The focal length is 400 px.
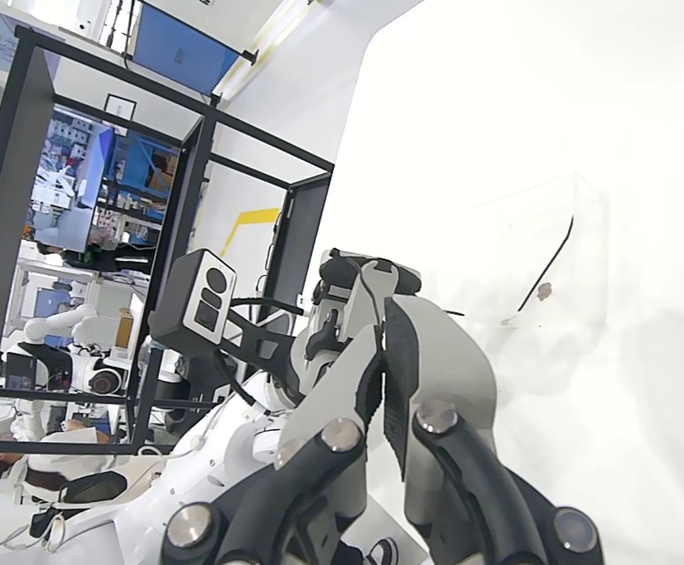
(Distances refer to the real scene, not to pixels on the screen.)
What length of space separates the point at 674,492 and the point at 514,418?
0.112m

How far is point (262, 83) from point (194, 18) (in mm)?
772

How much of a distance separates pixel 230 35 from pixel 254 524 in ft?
14.287

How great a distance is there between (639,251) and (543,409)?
0.128 m

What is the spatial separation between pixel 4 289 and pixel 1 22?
3953 millimetres

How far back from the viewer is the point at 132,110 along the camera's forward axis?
13.564 feet

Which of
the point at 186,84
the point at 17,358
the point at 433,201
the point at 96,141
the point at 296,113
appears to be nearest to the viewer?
the point at 433,201

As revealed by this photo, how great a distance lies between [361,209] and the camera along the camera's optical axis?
55.5 centimetres

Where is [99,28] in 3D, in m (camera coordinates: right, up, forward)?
(-2.480, 2.575, 4.266)

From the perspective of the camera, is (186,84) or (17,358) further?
(186,84)

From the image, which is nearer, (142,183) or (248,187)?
(248,187)

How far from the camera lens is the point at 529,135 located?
1.096 ft

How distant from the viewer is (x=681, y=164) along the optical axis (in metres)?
0.223

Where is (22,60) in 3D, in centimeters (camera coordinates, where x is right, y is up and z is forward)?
(-57.3, 39.5, 75.1)

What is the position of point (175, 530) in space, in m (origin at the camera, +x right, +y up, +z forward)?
(-0.028, -0.042, 0.069)

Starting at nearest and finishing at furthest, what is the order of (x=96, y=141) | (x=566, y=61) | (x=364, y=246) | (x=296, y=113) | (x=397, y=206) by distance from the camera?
(x=566, y=61)
(x=397, y=206)
(x=364, y=246)
(x=296, y=113)
(x=96, y=141)

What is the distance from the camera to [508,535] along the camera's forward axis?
0.058 metres

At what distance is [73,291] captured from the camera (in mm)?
3658

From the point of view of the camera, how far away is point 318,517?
0.075 meters

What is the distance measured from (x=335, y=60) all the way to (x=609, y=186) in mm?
2459

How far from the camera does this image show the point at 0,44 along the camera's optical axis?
3438 millimetres

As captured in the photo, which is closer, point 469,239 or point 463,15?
point 469,239

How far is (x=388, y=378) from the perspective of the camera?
0.357 feet
